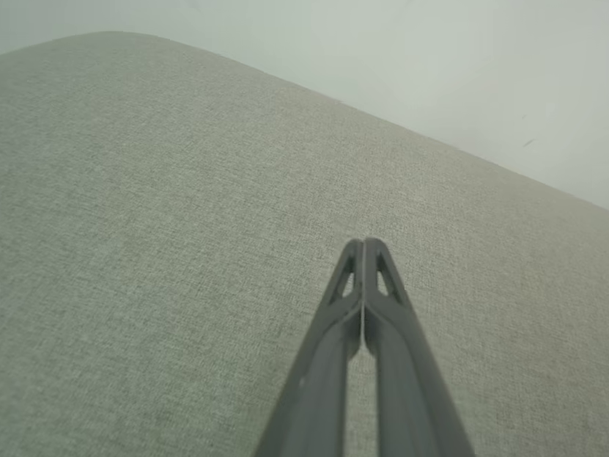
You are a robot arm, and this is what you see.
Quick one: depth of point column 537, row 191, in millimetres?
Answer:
About 393 millimetres.
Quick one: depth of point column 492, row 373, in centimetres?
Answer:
18.7 centimetres or so.
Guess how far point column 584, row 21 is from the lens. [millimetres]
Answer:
That's 455 millimetres.
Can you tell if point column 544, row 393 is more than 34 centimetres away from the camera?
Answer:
Nope.
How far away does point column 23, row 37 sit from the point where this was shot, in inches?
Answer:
That's 26.6 inches.
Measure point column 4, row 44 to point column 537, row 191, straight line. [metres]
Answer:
That's roughly 0.901 metres.
